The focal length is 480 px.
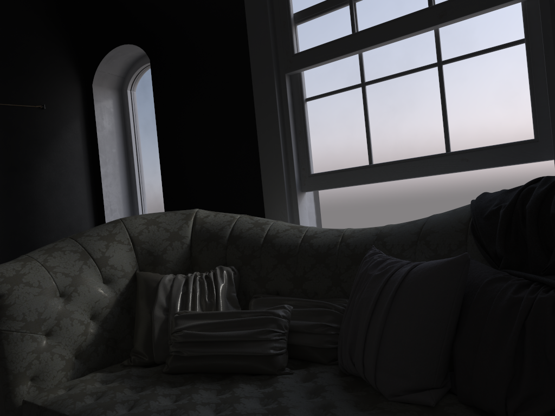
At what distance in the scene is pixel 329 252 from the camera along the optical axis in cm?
216

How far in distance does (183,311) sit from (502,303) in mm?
1284

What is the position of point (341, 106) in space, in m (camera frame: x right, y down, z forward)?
(0.37, -0.64, 2.77)

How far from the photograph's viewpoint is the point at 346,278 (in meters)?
2.05

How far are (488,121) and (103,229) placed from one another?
6.48 ft

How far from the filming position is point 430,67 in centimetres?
244

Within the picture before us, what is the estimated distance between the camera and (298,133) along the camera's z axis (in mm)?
2930

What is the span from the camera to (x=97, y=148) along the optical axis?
4.34 m

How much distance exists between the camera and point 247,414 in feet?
4.81

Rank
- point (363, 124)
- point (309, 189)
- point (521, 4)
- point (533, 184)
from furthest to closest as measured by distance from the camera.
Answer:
point (309, 189) → point (363, 124) → point (521, 4) → point (533, 184)

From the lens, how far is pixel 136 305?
7.46 ft

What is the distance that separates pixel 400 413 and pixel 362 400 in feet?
0.54

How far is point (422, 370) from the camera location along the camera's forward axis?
1.44m

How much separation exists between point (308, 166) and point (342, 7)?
0.91 metres

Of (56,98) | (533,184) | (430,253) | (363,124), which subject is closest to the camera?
(533,184)

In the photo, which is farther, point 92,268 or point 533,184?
point 92,268

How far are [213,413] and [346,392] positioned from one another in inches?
17.3

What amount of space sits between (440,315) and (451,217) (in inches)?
21.5

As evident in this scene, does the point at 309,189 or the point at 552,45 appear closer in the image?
the point at 552,45

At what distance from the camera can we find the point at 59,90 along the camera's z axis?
4.18 m

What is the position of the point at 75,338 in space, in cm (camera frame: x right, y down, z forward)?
(-90, 54, 214)

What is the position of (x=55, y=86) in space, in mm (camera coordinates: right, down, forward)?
(-1919, -1133, 4146)

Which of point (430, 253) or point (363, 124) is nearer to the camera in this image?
point (430, 253)
